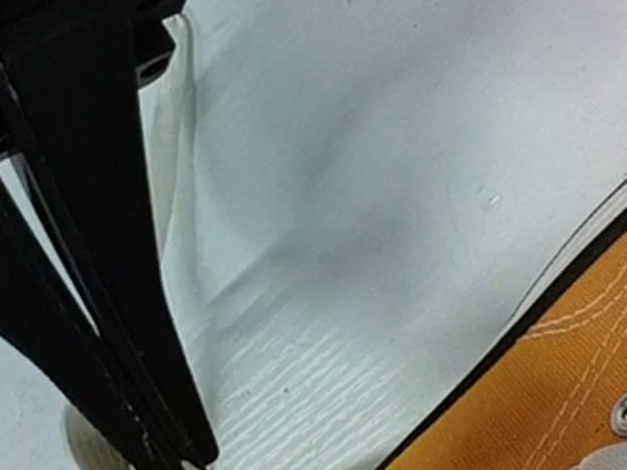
The camera depth at the point at [413, 379] is 17.5cm.
distance from the point at [154, 118] to the point at [413, 379] is roughly 12.9cm
Depth-wise, of the point at [425, 199] and the point at [84, 198], the nearer is the point at [84, 198].
Between the point at [425, 378] and the point at [154, 118], the one lying at greater depth is the point at [154, 118].
From the viewpoint of this photo, the point at [357, 180] is 19.1cm away.
The range from the camera to the point at [180, 253] is 21.3cm.
The distance from the point at [180, 253] to the point at [425, 199] is 8.3cm.
